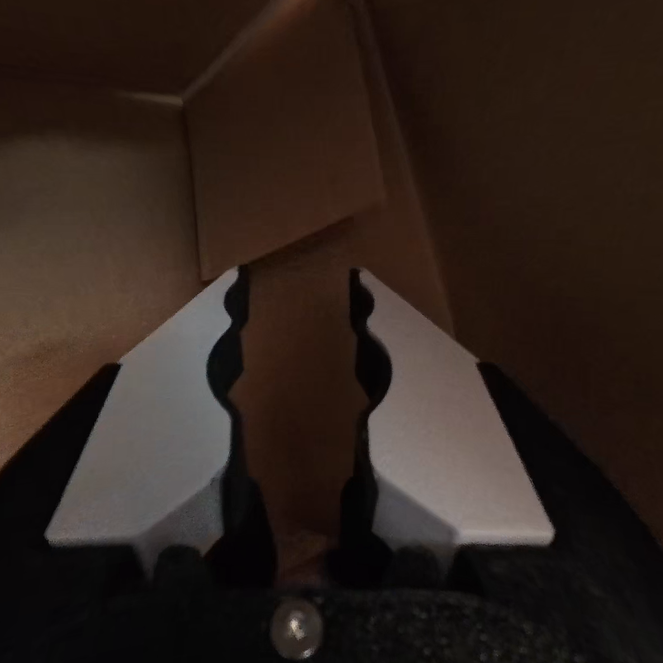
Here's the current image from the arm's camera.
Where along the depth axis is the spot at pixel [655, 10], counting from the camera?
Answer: I'd say 7 cm.
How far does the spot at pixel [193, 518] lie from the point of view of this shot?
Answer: The spot at pixel [193, 518] sits about 7 cm away.
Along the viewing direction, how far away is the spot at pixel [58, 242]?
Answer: The camera is 16 cm from the spot at pixel [58, 242].
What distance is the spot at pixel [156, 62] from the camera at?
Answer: That's 17 cm.
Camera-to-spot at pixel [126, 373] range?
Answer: 9 cm.
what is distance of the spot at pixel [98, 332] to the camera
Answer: That's 17 cm.
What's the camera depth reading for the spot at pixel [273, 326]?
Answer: That's 20 cm.
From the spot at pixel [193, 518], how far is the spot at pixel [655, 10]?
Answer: Best guess: 10 cm.
